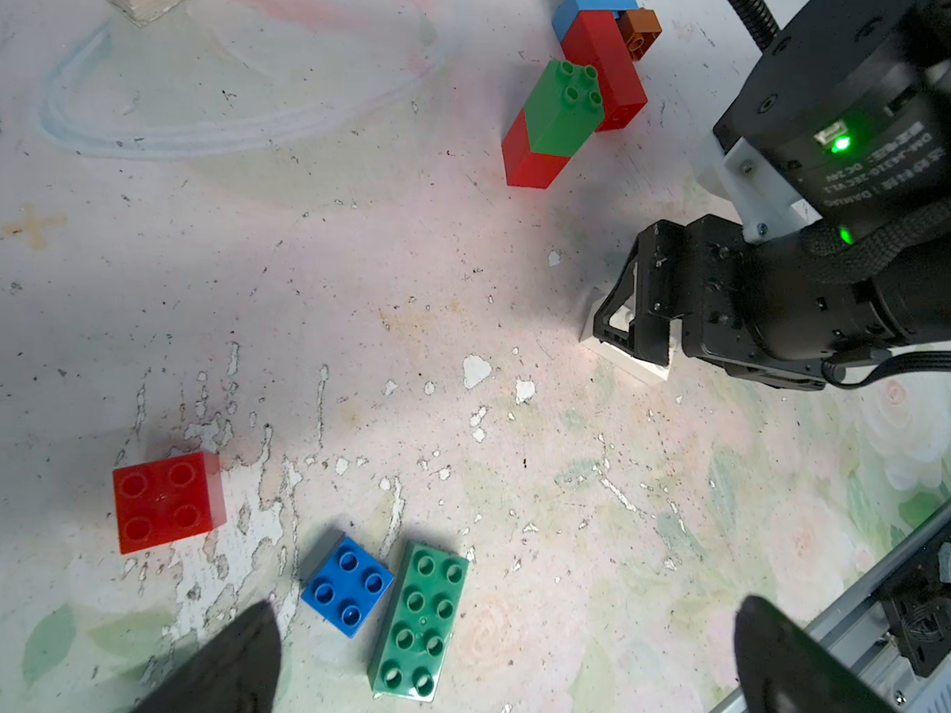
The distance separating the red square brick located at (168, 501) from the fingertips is 16.8 centimetres.
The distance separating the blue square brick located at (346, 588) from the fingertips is 16.1 centimetres.
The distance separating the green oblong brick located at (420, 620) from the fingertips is 16.5 centimetres.
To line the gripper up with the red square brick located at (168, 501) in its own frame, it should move 13.8 centimetres left and 5.2 centimetres down.
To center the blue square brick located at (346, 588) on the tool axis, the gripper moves 7.7 centimetres left and 11.2 centimetres down.
